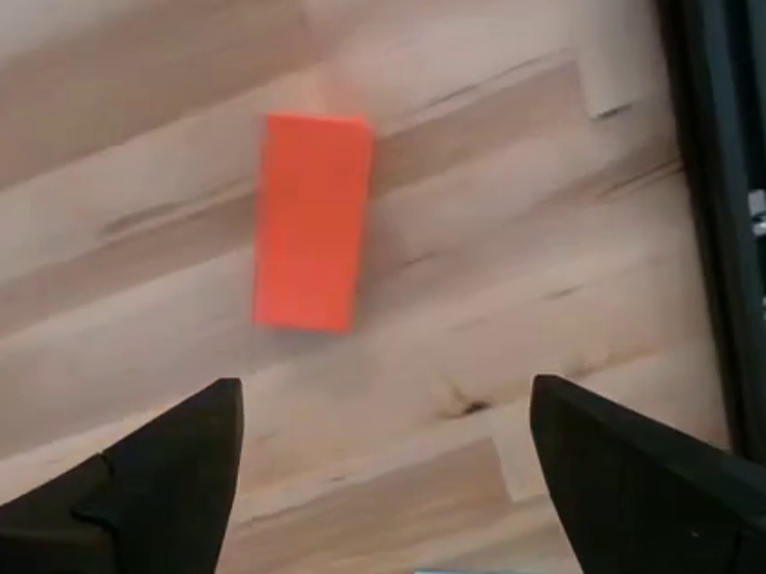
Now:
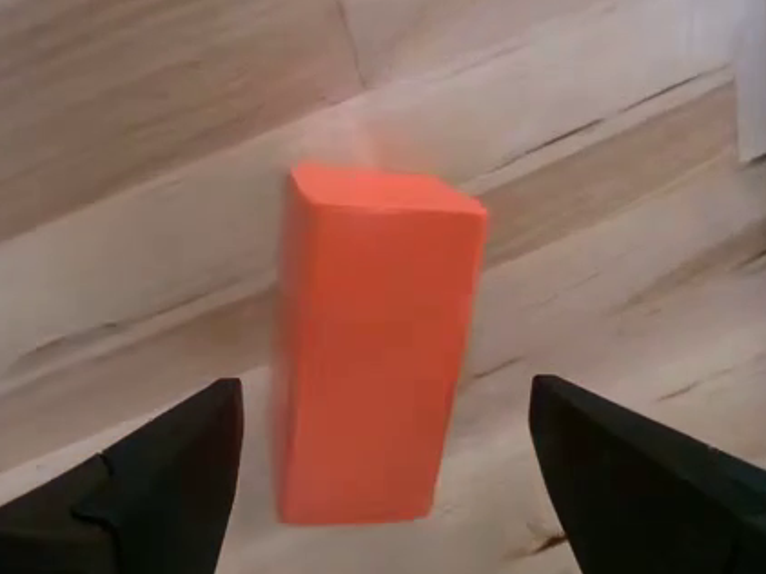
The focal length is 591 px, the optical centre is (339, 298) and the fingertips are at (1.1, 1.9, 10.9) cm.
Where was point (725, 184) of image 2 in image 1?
[580, 133]
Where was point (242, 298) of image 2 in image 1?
[240, 196]
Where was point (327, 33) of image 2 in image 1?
[290, 26]
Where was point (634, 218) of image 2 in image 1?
[511, 155]
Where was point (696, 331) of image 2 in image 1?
[572, 243]
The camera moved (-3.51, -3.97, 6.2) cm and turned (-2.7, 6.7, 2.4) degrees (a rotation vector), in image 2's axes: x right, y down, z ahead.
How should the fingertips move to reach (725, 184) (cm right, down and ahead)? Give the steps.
Match in image 1: (580, 133)
Lens distortion: small
Without the rotation = (580, 133) rotated by (2.7, -6.7, -2.4) degrees = (498, 101)
Parallax in x = 498 - 725 = -227 px
Pixels from centre = 498 - 339 = 159 px
Depth = (focal length * move right - pixels from centre * move ahead) / parallax = (591 * (-3.51) - 159 * 6.2) / (-227) = (-2074.41 - 985.8) / (-227) = -3060.21 / (-227) = 13.5 cm
Right of the camera = (x - centre x) * depth / focal length = (725 - 339) * 13.5 / 591 = 8.8 cm
Down from the camera = (y - centre y) * depth / focal length = (184 - 298) * 13.5 / 591 = -2.6 cm
From the fingertips = (right, down, depth) - fingertips = (8.8, -2.6, 13.5) - (1.1, 1.9, 10.9) = (7.7, -4.5, 2.6) cm
If I closed now, would that point be between the fingertips? no
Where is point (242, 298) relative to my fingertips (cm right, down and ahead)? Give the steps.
Match in image 1: (240, 196)
Lens distortion: small
Without the rotation = (240, 196) rotated by (2.7, -6.7, -2.4) degrees = (161, 170)
Parallax in y = 170 - 298 = -128 px
Pixels from centre = 170 - 298 = -128 px
Depth = (focal length * move down - pixels from centre * move ahead) / parallax = (591 * (-3.97) - (-128) * 6.2) / (-128) = (-2346.27 - (-793.6)) / (-128) = -1552.67 / (-128) = 12.1 cm
Right of the camera = (x - centre x) * depth / focal length = (242 - 339) * 12.1 / 591 = -2.0 cm
Down from the camera = (y - centre y) * depth / focal length = (298 - 298) * 12.1 / 591 = 0.0 cm
From the fingertips = (right, down, depth) - fingertips = (-2.0, 0.0, 12.1) - (1.1, 1.9, 10.9) = (-3.1, -1.9, 1.2) cm
If I closed now, would that point be between the fingertips? no
